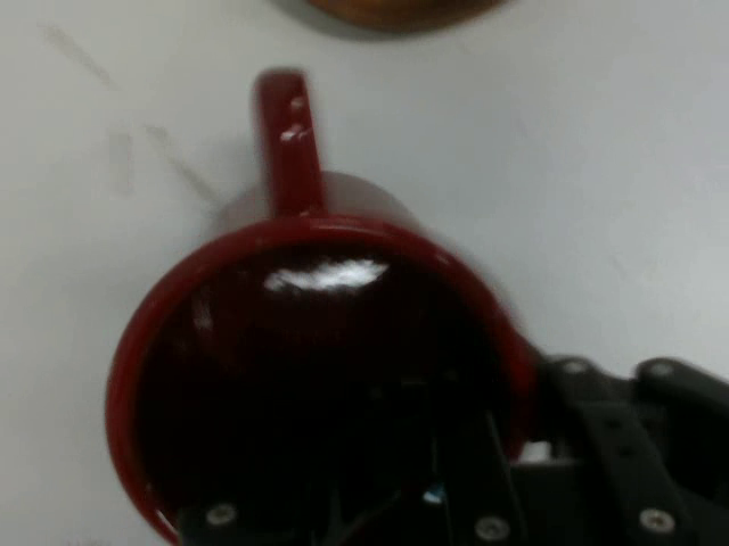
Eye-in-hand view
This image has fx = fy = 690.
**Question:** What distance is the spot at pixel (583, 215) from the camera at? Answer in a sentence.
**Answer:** Looking through the camera, the spot at pixel (583, 215) is about 26.6 centimeters away.

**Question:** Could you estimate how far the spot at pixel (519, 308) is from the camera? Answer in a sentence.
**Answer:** The camera is separated from the spot at pixel (519, 308) by 27.0 centimeters.

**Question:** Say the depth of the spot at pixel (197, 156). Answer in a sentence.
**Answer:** The spot at pixel (197, 156) appears at a camera distance of 26.7 centimeters.

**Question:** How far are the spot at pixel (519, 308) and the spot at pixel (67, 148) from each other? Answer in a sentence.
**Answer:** The real-world distance between the spot at pixel (519, 308) and the spot at pixel (67, 148) is approximately 18.7 centimeters.

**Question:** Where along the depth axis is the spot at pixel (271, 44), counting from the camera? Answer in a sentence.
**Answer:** Along the camera's viewing axis, the spot at pixel (271, 44) is 26.6 centimeters out.

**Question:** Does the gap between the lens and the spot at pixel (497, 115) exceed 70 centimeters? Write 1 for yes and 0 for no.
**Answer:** 0

